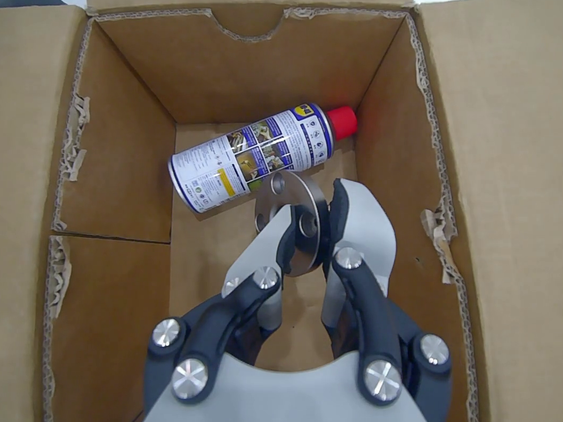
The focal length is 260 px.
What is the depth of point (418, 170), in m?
0.169
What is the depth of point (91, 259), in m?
0.166
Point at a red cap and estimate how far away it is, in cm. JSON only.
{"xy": [342, 119], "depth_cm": 26.7}
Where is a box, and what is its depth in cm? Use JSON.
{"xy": [501, 126], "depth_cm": 14.2}
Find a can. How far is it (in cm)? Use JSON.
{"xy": [217, 171], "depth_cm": 23.6}
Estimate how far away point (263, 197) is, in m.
0.154
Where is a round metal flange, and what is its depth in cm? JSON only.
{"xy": [281, 189], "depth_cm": 13.9}
